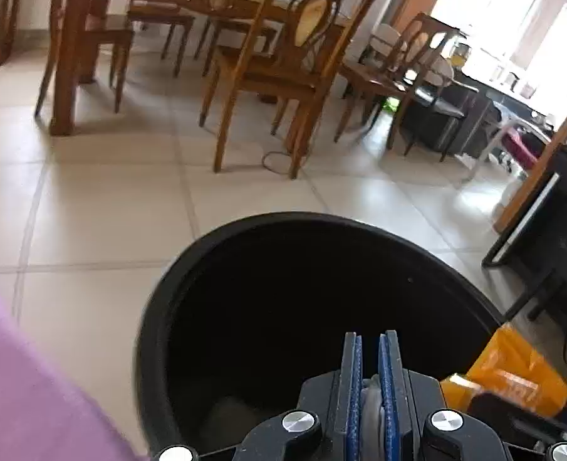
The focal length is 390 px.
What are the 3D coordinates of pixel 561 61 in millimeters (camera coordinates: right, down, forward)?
(2885, -1935, 3102)

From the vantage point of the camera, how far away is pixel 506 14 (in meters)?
3.085

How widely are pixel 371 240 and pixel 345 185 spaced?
1636mm

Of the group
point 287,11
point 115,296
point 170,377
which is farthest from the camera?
point 287,11

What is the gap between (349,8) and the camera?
1.341 m

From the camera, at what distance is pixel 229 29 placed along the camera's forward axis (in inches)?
98.71

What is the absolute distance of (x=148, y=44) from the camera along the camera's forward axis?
8.875ft

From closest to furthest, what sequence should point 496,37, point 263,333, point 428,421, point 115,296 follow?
1. point 428,421
2. point 263,333
3. point 115,296
4. point 496,37

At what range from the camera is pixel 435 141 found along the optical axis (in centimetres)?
256.7

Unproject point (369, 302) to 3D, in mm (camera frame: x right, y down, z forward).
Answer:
(72, 60, 317)

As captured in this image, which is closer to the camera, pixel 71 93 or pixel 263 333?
pixel 263 333

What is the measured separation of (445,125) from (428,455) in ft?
9.124

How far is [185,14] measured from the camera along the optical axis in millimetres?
2264

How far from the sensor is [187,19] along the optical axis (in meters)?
2.265

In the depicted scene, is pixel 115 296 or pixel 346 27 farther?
pixel 346 27

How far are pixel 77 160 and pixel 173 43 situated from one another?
163.2cm

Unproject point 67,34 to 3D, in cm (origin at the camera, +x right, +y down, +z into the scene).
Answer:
(-98.1, -83.8, 133.2)

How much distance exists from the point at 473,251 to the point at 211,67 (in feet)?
7.200

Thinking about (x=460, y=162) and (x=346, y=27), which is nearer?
(x=346, y=27)

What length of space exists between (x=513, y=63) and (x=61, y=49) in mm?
3803

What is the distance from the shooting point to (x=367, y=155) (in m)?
2.309

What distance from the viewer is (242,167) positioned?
1.768 meters

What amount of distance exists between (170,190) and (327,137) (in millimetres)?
1183
